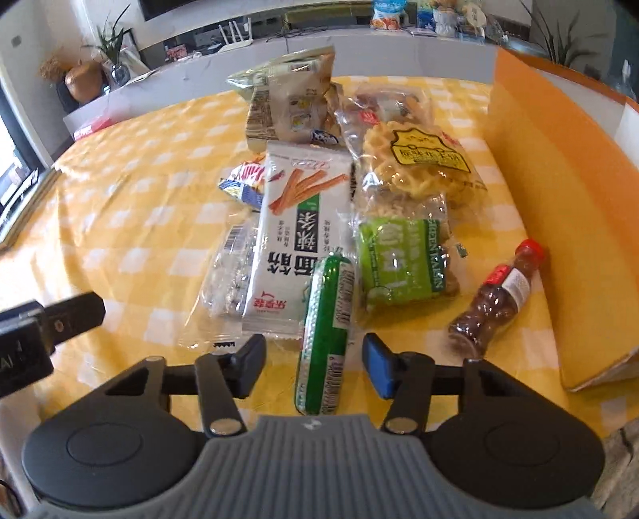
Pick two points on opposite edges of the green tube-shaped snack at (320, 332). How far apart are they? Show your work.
Real size ≈ 2.0 cm
Edge pixels: (304, 330), (347, 337)
Size in pixels = √((347 - 304)² + (337 - 330)²) = 44 px
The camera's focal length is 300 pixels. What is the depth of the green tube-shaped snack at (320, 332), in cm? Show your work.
Depth = focal length × real size / size in pixels = 300 × 2.0 / 44 = 13.6 cm
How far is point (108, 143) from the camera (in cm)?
43.4
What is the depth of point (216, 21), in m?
1.253
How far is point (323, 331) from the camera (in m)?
0.135
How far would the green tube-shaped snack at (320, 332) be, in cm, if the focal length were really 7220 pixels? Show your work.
Depth = focal length × real size / size in pixels = 7220 × 2.0 / 44 = 328.2 cm
